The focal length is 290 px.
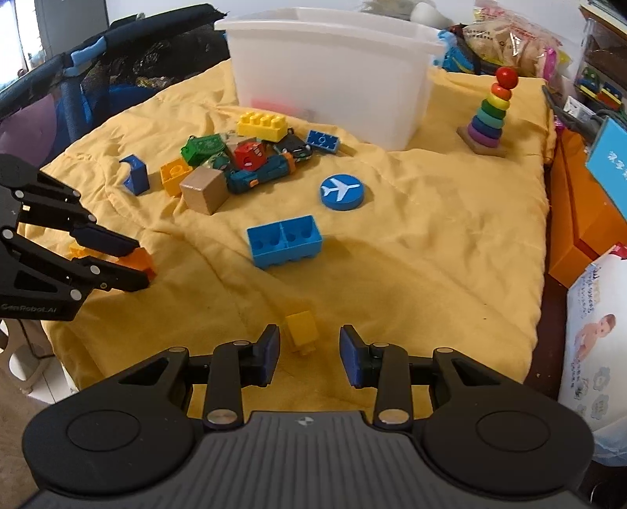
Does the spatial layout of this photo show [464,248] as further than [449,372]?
Yes

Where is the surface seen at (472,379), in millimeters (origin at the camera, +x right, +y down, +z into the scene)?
(47, 34, 71)

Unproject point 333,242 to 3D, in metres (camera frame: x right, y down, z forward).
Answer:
(0.016, -0.015, 0.216)

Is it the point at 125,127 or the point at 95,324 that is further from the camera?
the point at 125,127

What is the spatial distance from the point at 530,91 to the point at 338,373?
0.506m

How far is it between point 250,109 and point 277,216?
18.7cm

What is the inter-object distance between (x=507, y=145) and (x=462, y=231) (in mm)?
233

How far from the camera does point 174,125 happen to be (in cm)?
31.9

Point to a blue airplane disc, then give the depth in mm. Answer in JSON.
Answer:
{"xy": [341, 192], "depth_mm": 241}

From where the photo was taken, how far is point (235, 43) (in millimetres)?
269

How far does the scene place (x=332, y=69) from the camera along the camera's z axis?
0.825ft

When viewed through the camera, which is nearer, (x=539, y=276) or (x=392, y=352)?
(x=392, y=352)

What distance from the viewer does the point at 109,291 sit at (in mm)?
176

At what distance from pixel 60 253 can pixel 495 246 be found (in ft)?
1.287

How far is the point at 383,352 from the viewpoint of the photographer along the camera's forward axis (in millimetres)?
95

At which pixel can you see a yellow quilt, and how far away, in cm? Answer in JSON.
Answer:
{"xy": [431, 250], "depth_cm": 21.3}

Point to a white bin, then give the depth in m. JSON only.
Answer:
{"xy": [333, 78], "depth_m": 0.259}

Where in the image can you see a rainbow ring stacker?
(489,113)

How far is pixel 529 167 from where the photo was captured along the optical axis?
0.292m

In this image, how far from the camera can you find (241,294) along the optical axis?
186 millimetres

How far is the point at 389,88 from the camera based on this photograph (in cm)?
24.1
